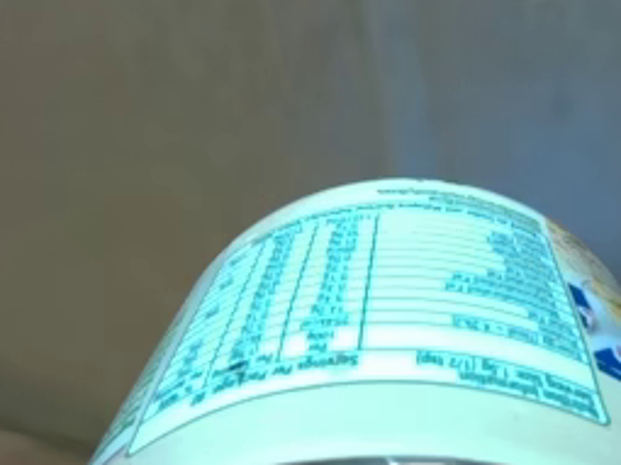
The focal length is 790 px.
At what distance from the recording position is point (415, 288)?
0.077m

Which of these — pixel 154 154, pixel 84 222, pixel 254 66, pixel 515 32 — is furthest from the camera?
pixel 84 222

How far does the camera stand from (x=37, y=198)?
301mm

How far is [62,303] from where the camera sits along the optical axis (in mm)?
338

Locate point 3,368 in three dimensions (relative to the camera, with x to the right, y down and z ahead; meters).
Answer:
(-0.141, 0.064, 0.388)

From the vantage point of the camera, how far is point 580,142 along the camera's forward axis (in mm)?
197

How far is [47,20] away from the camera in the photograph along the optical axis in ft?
0.805

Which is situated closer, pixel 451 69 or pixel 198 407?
pixel 198 407

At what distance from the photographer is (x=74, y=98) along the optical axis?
0.261 metres

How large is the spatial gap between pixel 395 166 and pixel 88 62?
3.90 inches

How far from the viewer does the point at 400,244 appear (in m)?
0.086

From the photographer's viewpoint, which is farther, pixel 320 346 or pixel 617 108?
pixel 617 108

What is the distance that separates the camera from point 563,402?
6.4cm

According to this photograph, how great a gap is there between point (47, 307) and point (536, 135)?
227 mm

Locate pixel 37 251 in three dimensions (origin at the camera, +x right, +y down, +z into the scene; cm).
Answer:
(-10.4, 0.8, 32.1)

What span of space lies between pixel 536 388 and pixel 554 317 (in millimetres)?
13

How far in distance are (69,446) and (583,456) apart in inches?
14.90

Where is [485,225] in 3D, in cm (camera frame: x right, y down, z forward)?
(2.1, -0.1, 9.2)

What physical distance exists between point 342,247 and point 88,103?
0.632ft

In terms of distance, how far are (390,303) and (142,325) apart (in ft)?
0.863

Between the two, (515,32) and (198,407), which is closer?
(198,407)

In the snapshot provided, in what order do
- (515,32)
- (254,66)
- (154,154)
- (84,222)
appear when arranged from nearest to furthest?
(515,32) → (254,66) → (154,154) → (84,222)

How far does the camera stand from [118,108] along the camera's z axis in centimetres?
25.6
